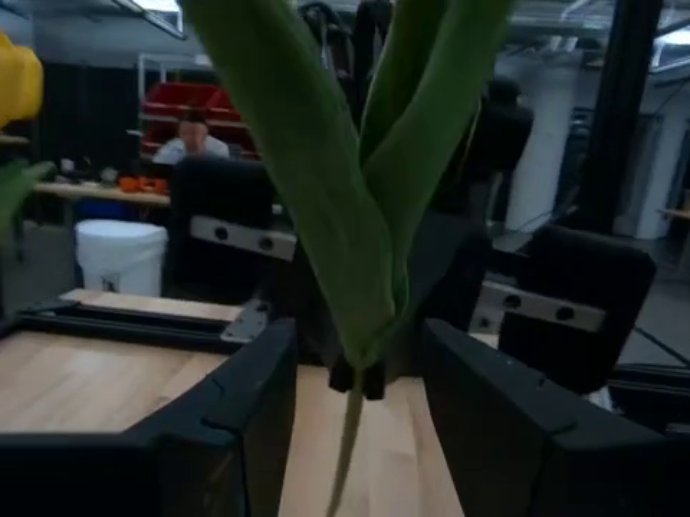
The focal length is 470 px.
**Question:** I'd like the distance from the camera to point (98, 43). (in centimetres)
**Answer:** It's roughly 411.6 cm from the lens.

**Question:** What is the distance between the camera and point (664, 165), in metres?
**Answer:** About 4.718 m from the camera.

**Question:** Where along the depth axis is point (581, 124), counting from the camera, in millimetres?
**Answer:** The camera is 4319 mm from point (581, 124).

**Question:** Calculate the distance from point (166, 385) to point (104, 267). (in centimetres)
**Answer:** I get 217.6 cm.

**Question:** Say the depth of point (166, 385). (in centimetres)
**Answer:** Looks like 53.3 cm.

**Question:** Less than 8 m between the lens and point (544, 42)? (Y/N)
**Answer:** Y

